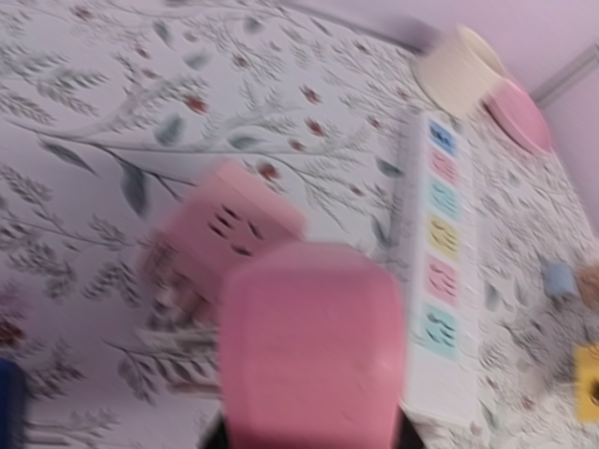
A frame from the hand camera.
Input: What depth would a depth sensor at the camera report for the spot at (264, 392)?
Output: 0.063 metres
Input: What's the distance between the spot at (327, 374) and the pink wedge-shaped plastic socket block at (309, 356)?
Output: 0.004 metres
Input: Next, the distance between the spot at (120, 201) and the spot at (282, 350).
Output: 0.199 metres
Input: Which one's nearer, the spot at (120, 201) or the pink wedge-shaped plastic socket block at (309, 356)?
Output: the pink wedge-shaped plastic socket block at (309, 356)
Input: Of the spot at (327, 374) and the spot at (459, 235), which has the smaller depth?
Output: the spot at (327, 374)
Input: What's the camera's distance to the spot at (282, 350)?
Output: 0.063 metres
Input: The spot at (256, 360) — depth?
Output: 0.063 metres
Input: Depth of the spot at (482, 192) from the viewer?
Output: 0.451 metres
